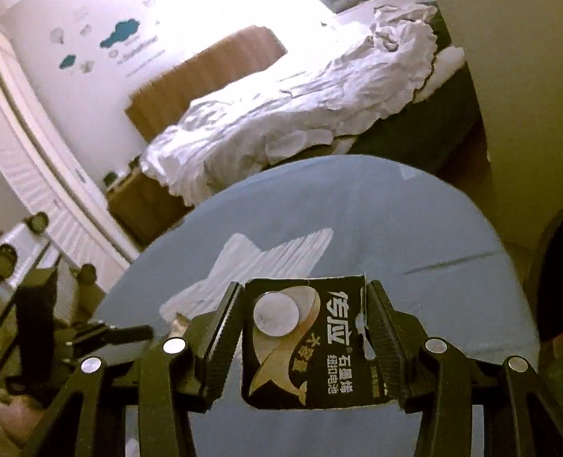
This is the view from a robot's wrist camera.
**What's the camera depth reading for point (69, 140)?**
Approx. 1886 mm

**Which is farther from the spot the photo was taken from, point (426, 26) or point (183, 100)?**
Point (183, 100)

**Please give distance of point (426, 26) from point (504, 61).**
Approx. 785 mm

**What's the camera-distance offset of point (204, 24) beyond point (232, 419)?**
Approx. 1996 mm

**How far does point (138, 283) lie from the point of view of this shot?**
Approx. 413 mm

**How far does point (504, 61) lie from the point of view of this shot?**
Approx. 348 mm

